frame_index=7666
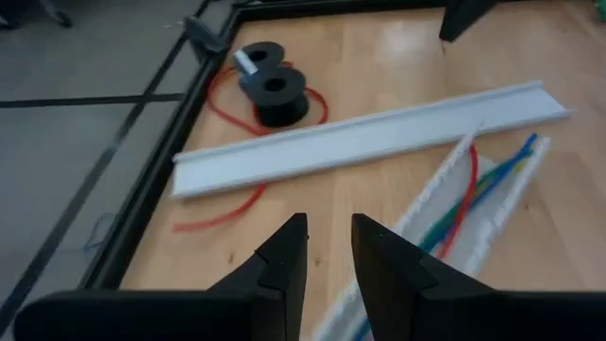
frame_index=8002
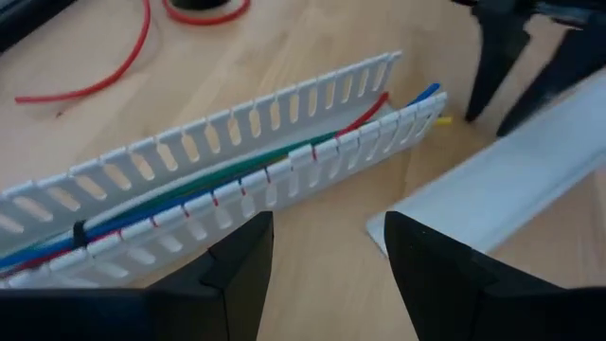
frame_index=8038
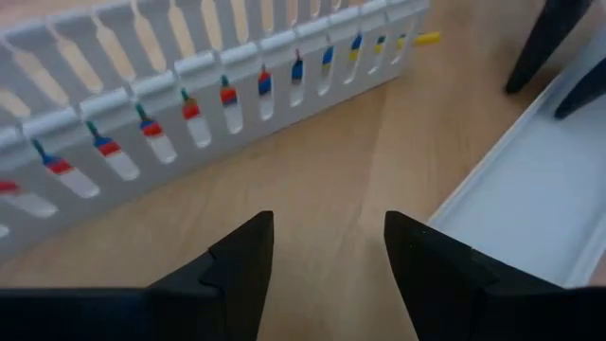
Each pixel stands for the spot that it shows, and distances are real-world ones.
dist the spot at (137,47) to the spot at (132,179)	56 mm.
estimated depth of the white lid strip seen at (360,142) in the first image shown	308 mm.
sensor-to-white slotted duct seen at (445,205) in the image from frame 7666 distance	255 mm.
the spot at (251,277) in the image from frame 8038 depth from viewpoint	77 mm.
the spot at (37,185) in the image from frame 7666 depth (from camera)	1399 mm.
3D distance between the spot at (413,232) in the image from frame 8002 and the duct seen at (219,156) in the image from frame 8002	144 mm.
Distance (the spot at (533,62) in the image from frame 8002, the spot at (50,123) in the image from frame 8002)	406 mm.
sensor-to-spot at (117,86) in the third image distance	134 mm.
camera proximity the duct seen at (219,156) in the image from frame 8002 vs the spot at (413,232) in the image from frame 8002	The spot at (413,232) in the image from frame 8002.
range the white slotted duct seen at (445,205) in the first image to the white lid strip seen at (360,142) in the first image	100 mm.
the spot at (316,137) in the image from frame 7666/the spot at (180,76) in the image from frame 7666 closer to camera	The spot at (316,137) in the image from frame 7666.
